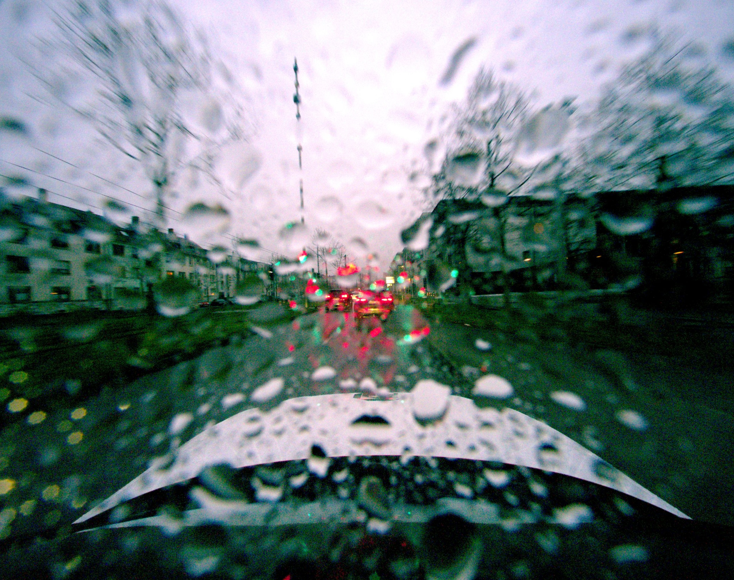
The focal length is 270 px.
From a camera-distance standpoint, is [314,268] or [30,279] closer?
[314,268]

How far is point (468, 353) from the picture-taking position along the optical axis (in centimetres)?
611

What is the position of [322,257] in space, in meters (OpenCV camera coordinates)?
(-6.08, -3.81, 33.93)

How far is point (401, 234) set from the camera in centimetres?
6559

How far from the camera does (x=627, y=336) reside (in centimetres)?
632

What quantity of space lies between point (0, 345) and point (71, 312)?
3496 cm

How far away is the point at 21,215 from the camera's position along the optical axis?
30145mm

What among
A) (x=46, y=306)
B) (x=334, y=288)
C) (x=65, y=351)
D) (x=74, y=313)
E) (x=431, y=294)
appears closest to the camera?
(x=65, y=351)

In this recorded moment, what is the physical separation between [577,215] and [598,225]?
3.76 meters

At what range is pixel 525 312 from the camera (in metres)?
12.3

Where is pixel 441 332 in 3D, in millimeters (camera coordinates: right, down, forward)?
(2261, 1423, 8900)

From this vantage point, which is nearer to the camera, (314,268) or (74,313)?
(314,268)

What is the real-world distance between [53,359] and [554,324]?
513 inches

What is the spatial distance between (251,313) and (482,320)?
48.5ft

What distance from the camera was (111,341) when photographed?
342 inches

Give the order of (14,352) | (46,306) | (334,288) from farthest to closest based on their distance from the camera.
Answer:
(46,306) > (334,288) > (14,352)

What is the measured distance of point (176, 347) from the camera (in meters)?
6.75

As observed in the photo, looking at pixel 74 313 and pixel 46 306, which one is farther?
pixel 74 313

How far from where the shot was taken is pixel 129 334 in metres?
10.7

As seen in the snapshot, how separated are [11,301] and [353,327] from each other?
4041 cm

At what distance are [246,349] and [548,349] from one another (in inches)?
288

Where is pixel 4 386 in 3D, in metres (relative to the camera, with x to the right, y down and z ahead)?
(-5.53, 1.47, 4.14)

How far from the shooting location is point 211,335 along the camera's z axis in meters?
8.68
